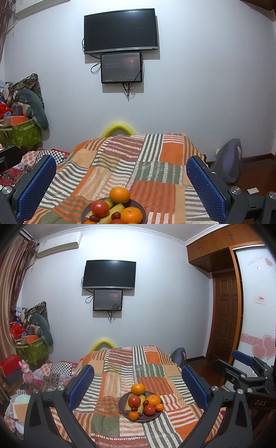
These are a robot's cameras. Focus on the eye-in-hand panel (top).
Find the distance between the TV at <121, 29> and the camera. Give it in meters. about 1.344 m
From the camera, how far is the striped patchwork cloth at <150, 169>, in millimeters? about 654 mm
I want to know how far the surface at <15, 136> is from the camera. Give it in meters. about 1.202 m
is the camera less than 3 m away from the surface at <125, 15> yes
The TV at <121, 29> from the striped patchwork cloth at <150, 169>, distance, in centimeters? about 126.4 cm
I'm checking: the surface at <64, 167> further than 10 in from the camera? yes
